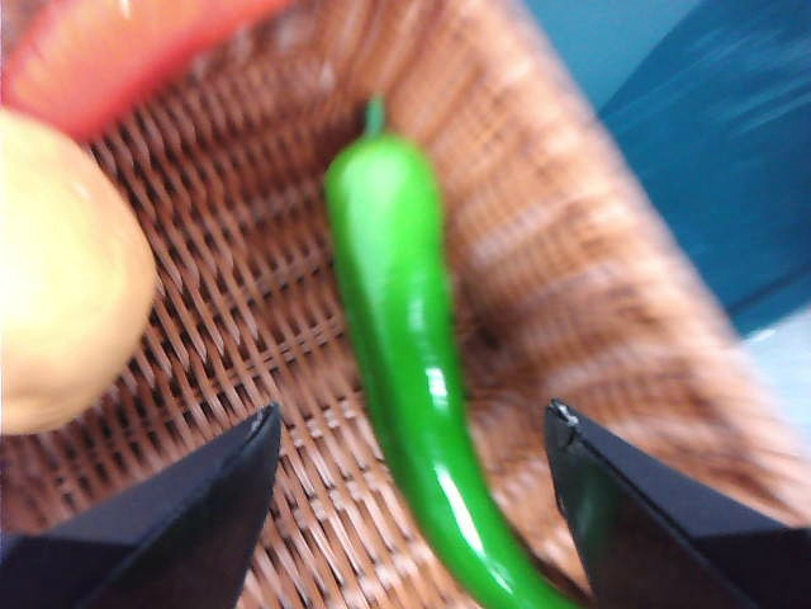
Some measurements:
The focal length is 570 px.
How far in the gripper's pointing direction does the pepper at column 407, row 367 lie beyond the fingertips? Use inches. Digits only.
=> 0.6
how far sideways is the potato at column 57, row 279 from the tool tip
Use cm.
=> left by 7.3
